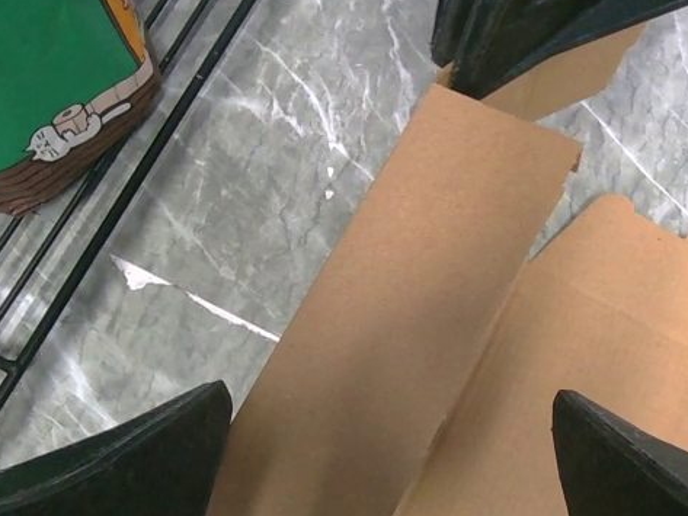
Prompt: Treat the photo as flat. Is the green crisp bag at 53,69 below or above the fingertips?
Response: above

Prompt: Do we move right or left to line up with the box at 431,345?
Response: right

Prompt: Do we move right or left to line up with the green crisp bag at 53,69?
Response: left

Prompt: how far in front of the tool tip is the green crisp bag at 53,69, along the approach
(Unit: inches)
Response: 4.0 in

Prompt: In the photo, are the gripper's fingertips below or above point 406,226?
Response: below

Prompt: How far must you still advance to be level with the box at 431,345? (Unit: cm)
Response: 1.3 cm

